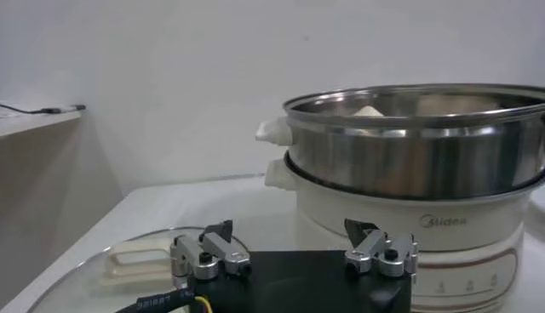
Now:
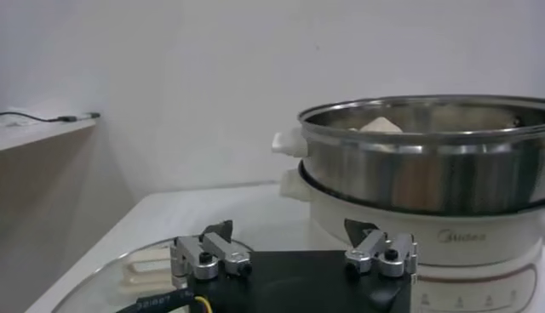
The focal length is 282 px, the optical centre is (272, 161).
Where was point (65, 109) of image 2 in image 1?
[47, 101]
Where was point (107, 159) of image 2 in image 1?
[93, 152]
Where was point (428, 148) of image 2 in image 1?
[412, 132]
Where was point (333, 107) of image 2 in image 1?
[319, 97]
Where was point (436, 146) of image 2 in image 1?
[419, 130]
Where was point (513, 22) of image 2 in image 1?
[499, 14]
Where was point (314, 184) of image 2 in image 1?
[299, 172]
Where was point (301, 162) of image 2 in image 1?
[287, 152]
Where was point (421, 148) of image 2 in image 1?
[404, 132]
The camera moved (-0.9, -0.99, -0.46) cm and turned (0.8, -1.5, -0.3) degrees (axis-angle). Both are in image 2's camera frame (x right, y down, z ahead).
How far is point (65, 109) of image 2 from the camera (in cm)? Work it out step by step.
In image 1: (47, 101)
Lens distortion: small
Without the rotation = (47, 101) rotated by (-0.8, 1.5, 0.3) degrees = (60, 105)
Shift in x = 60 − 65 = -5 px, too small to triangulate
Estimated depth ≈ 73.2 cm
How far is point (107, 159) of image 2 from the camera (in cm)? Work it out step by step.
In image 1: (93, 152)
Lens distortion: small
Without the rotation = (93, 152) rotated by (-0.8, 1.5, 0.3) degrees = (103, 155)
Shift in x = 103 − 107 = -4 px, too small to triangulate
Estimated depth ≈ 76.9 cm
